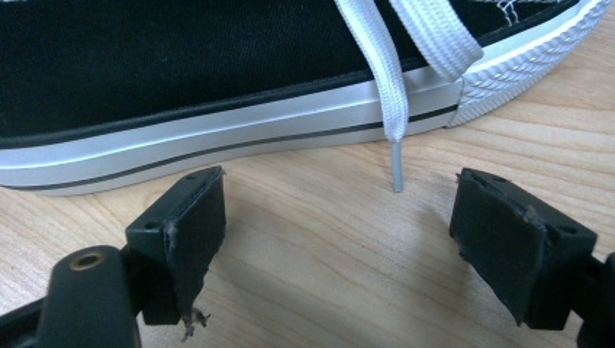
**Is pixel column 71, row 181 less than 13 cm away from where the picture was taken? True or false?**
True

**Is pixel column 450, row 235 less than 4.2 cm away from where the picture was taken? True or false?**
False

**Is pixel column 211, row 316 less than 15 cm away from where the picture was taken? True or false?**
True

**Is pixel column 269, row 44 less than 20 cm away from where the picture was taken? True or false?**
True

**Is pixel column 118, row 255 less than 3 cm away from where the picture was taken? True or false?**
False

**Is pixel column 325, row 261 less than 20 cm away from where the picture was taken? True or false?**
True

